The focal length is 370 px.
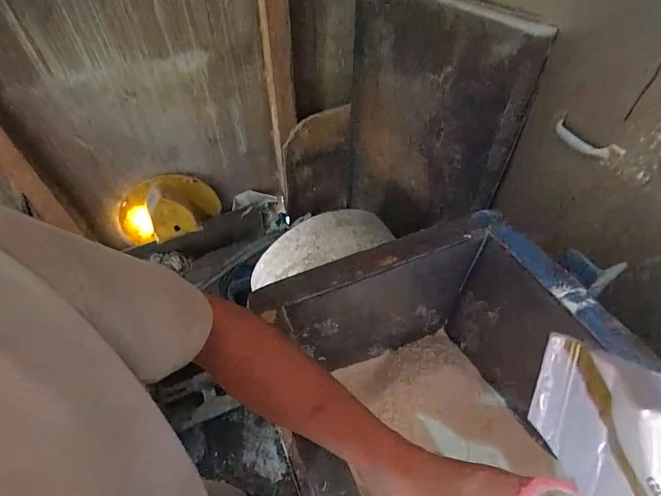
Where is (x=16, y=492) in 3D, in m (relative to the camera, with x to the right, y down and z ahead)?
(-0.130, 0.101, 0.153)

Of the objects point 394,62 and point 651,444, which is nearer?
point 651,444

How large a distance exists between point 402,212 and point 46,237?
1063 millimetres

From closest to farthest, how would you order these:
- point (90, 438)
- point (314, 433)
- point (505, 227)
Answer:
point (90, 438) < point (314, 433) < point (505, 227)

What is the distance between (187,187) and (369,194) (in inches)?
22.67

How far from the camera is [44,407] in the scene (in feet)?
0.585

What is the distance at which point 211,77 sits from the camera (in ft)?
3.146

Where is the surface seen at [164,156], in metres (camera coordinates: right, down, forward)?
(-0.468, -0.258, 1.040)

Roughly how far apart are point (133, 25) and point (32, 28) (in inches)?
7.28

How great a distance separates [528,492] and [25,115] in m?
1.140

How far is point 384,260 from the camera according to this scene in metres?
0.484

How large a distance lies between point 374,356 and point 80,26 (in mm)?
900

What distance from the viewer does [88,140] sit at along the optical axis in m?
0.911

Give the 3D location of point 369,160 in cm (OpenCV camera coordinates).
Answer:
(11.5, -26.1, 109.3)

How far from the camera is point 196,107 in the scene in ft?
3.284

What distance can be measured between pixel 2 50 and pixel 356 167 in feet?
2.779

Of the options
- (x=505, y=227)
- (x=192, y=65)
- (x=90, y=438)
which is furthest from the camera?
(x=192, y=65)

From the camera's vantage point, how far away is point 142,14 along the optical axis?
777 millimetres

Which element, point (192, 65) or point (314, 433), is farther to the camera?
point (192, 65)

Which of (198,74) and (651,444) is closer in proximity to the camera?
(651,444)

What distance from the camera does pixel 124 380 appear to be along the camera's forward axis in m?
0.230

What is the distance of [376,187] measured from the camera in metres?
1.175

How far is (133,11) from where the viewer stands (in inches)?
30.28
